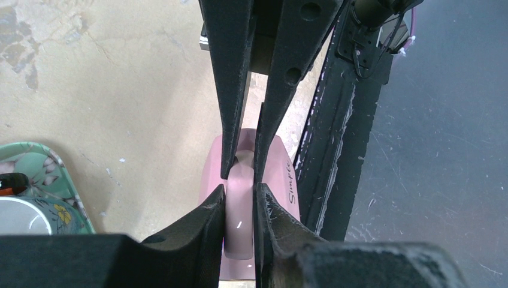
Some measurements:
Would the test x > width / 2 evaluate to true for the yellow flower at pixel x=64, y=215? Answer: No.
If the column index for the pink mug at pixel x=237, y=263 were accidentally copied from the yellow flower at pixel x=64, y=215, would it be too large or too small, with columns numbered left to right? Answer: Too small.
